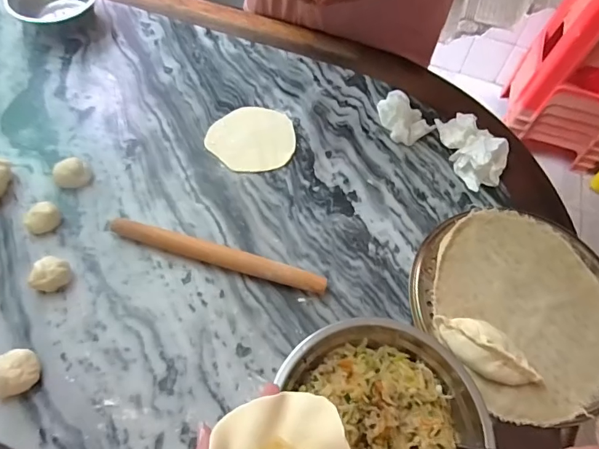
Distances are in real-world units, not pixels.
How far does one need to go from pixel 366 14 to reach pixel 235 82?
242 millimetres

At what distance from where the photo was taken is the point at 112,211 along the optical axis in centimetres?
58.5

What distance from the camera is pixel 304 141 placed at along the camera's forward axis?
65.8cm

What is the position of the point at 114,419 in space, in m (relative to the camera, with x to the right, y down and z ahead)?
(-0.197, 0.207, 0.457)

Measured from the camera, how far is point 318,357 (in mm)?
459

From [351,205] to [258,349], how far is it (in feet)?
0.772

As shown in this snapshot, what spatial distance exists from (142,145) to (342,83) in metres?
0.339

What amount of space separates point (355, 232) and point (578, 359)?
30.5 cm

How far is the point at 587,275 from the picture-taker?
1.858 ft

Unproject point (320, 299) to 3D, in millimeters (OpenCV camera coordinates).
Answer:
(25, 92, 529)

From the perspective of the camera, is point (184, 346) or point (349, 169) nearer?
point (184, 346)

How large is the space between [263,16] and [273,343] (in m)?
0.602

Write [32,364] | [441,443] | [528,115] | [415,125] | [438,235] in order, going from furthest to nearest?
[528,115], [415,125], [438,235], [32,364], [441,443]

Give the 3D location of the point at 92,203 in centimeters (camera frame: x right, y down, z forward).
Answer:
(-28.4, -2.9, 59.0)

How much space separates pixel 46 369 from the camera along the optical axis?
479 millimetres

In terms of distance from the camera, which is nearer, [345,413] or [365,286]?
[345,413]

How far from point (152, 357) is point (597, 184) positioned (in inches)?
72.11

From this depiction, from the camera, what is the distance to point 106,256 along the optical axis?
21.84 inches

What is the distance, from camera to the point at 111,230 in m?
0.559

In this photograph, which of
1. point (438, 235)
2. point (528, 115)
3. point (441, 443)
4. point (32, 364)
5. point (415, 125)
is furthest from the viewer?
point (528, 115)

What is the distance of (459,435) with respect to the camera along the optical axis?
0.430 meters

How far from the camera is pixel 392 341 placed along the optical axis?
1.572 ft
